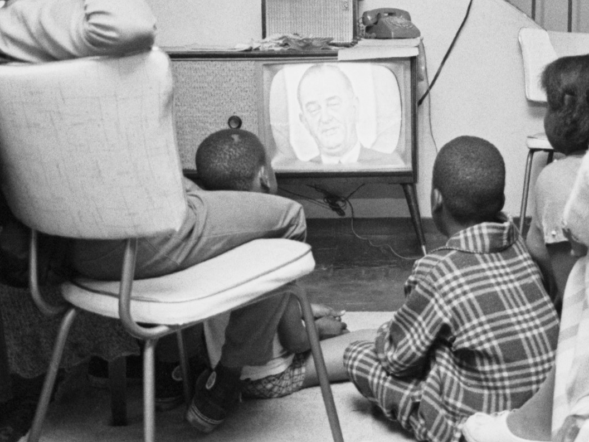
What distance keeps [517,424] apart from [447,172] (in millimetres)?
820

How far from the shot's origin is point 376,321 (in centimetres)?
290

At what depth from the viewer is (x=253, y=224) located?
78.4 inches

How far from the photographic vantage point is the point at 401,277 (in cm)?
346

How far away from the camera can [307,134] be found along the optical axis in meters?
3.77

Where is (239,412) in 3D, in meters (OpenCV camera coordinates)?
(-0.12, 0.45, 2.29)

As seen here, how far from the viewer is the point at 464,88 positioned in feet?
13.8

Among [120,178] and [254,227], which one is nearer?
[120,178]

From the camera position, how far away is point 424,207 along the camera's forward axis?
4373mm

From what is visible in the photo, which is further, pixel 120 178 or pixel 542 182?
pixel 542 182

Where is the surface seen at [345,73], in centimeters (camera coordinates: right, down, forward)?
(22, -61, 372)

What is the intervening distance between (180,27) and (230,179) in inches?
52.4

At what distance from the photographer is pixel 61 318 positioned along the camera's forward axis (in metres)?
2.17

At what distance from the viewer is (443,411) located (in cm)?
194

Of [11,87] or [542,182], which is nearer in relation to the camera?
[11,87]

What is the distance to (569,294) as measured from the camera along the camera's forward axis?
116 cm

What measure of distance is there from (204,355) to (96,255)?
80 centimetres

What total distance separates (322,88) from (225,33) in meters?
0.83

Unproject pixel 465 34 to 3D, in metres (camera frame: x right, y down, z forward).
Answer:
(0.81, -0.88, 4.17)

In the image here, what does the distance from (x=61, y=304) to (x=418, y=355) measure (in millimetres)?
745
